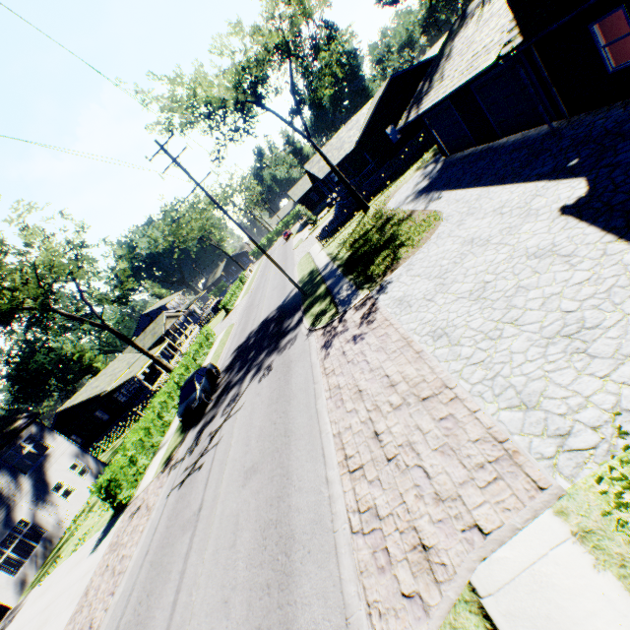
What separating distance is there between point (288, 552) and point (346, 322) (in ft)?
26.6

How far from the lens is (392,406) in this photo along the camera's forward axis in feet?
24.3

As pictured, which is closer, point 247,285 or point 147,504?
point 147,504

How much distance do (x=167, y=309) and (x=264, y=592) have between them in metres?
70.4

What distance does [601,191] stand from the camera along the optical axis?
768cm

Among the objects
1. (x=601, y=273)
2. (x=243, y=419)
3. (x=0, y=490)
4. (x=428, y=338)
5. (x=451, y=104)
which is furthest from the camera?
(x=0, y=490)

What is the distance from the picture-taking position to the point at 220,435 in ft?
45.5

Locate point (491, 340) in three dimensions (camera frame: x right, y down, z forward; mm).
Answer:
(3797, 539, 6770)

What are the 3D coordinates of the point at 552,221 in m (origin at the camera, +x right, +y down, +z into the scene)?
(6.17, -2.42, 8.18)

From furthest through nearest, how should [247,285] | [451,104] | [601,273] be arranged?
[247,285] → [451,104] → [601,273]

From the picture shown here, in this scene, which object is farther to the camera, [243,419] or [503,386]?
[243,419]

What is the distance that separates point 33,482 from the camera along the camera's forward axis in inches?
869

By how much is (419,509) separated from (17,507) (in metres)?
27.7

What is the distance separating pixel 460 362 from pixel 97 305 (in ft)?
119

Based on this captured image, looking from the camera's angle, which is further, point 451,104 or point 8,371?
point 8,371

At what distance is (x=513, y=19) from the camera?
10.4 metres

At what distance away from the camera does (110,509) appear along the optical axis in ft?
58.1

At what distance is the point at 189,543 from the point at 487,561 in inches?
348

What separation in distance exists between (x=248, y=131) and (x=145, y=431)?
23283 mm

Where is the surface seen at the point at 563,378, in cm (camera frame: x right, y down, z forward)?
(403, 103, 510)

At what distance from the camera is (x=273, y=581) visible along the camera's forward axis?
20.6ft

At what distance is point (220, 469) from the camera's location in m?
11.5

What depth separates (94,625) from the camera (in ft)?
32.3
